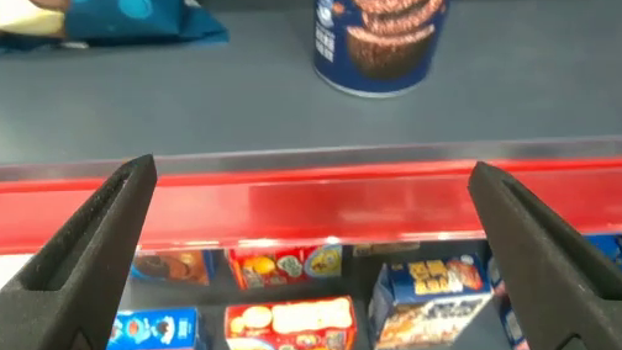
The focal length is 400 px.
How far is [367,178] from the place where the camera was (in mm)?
192

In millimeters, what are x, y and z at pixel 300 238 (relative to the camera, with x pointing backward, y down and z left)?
(-203, 32, 5)

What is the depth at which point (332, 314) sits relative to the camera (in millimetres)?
459

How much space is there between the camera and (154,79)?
227mm

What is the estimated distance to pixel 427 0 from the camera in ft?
0.597

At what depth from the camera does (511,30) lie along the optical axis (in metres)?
0.262

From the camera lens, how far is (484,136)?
20.0cm

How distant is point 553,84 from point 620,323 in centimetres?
18.6

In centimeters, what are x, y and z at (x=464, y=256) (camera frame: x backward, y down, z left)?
(-43.6, 8.7, -16.2)

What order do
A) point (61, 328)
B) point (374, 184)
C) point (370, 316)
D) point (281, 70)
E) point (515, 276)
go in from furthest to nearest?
point (370, 316) > point (281, 70) > point (374, 184) > point (515, 276) > point (61, 328)

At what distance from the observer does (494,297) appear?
1.825 feet

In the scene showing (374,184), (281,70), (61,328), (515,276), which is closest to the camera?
(61,328)

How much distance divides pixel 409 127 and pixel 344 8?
0.209ft

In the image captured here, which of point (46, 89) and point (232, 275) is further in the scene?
point (232, 275)

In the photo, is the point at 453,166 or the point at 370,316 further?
the point at 370,316

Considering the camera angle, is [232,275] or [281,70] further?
[232,275]

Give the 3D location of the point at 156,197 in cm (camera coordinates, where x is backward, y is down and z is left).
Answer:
(-18.8, 1.1, 7.4)

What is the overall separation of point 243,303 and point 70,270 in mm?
493

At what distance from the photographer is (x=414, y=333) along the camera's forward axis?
0.469 m

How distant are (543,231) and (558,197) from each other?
0.409ft

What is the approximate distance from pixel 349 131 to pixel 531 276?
4.64 inches

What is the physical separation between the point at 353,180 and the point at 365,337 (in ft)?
1.266

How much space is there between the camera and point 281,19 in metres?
0.268
